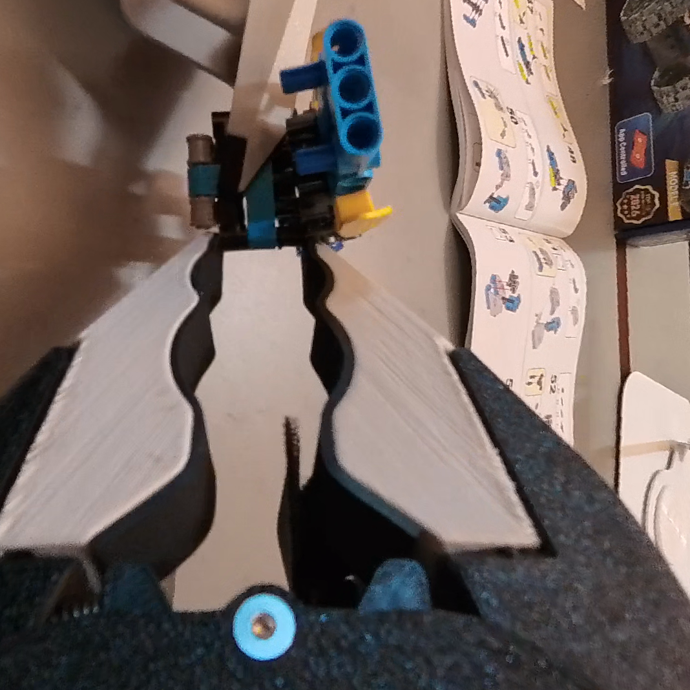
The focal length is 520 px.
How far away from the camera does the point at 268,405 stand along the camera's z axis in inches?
8.47

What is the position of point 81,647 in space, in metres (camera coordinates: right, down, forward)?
(-0.026, 0.029, 0.050)

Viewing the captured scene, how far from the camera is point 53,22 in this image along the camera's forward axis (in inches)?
5.95

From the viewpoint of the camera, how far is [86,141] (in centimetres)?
16.0

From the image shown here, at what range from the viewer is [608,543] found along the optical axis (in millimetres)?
71

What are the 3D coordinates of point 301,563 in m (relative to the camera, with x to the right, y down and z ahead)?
(-0.021, 0.088, 0.224)

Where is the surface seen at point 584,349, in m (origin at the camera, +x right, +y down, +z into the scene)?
(0.169, -0.002, 0.416)

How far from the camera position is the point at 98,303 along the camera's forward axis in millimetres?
165

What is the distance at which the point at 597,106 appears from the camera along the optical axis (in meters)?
0.451

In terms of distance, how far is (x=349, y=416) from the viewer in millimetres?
82

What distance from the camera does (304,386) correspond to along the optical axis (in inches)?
9.00

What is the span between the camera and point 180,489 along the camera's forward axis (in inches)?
2.74
